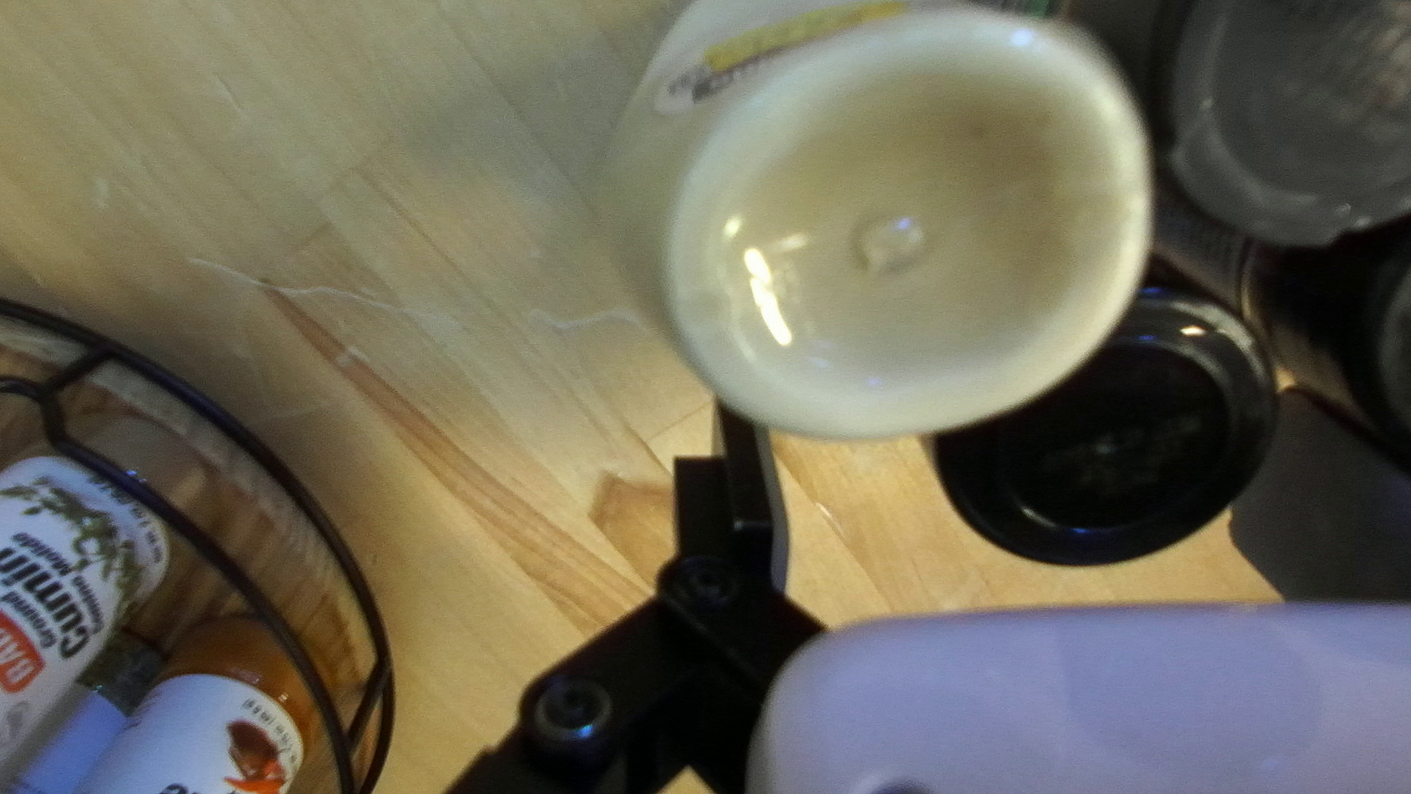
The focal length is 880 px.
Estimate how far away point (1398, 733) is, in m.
0.069
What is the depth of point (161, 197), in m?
0.222
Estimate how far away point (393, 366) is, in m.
0.238
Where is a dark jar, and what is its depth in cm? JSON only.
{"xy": [1332, 77], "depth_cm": 9.2}
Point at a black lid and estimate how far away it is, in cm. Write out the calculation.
Pixel: (1107, 436)
Endpoints: (987, 539), (1257, 349)
Span in pixels = √((1257 − 987)² + (539 − 349)²) = 330 px
Real span ≈ 4.3 cm
Depth = focal length × real span / span in pixels = 880 × 4.3 / 330 = 11.5 cm
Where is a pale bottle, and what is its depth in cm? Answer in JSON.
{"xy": [908, 225], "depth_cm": 8.0}
